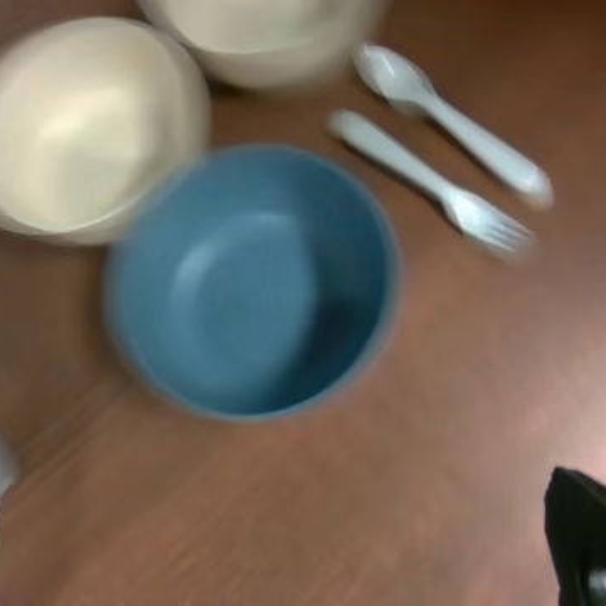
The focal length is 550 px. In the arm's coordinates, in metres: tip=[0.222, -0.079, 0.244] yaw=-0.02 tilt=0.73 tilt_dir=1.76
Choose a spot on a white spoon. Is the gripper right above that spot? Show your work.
White spoon: at (396, 78)
Going straight down, the gripper lands at: (332, 474)
Gap right in the image ≈ 0.056 m
Gap up in the image ≈ 0.271 m
Image right, in the arm's axes = (cos(yaw), sin(yaw)) = (cos(-0.02), sin(-0.02)) = (1.000, -0.020)
Image up, in the arm's axes = (-sin(yaw), cos(yaw)) = (0.020, 1.000)
Move = gap right × image right + gap up × image up = 0.056 × (1.000, -0.020) + 0.271 × (0.020, 1.000) = (0.061, 0.270) m
New position = tip + move = (0.222, -0.079) + (0.061, 0.270) = (0.283, 0.191) m
Distance to move = √(0.061² + 0.270²) = 0.277 m
Lined up (within 0.02 m)? 0.277 ≥ 0.02, so no
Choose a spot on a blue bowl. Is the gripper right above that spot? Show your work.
Blue bowl: at (253, 276)
Going straight down, the gripper lands at: (332, 474)
Gap right in the image ≈ -0.049 m
Gap up in the image ≈ 0.128 m
Image right, in the arm's axes = (cos(yaw), sin(yaw)) = (cos(-0.02), sin(-0.02)) = (1.000, -0.020)
Image up, in the arm's axes = (-sin(yaw), cos(yaw)) = (0.020, 1.000)
Move = gap right × image right + gap up × image up = -0.049 × (1.000, -0.020) + 0.128 × (0.020, 1.000) = (-0.046, 0.129) m
New position = tip + move = (0.222, -0.079) + (-0.046, 0.129) = (0.176, 0.050) m
Distance to move = √((-0.046)² + 0.129²) = 0.137 m
Lined up (within 0.02 m)? 0.137 ≥ 0.02, so no
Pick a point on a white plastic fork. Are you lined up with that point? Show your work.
White plastic fork: at (485, 224)
Going straight down, the gripper lands at: (332, 474)
Gap right in the image ≈ 0.106 m
Gap up in the image ≈ 0.157 m
Image right, in the arm's axes = (cos(yaw), sin(yaw)) = (cos(-0.02), sin(-0.02)) = (1.000, -0.020)
Image up, in the arm's axes = (-sin(yaw), cos(yaw)) = (0.020, 1.000)
Move = gap right × image right + gap up × image up = 0.106 × (1.000, -0.020) + 0.157 × (0.020, 1.000) = (0.109, 0.155) m
New position = tip + move = (0.222, -0.079) + (0.109, 0.155) = (0.331, 0.076) m
Distance to move = √(0.109² + 0.155²) = 0.189 m
Lined up (within 0.02 m)? 0.189 ≥ 0.02, so no
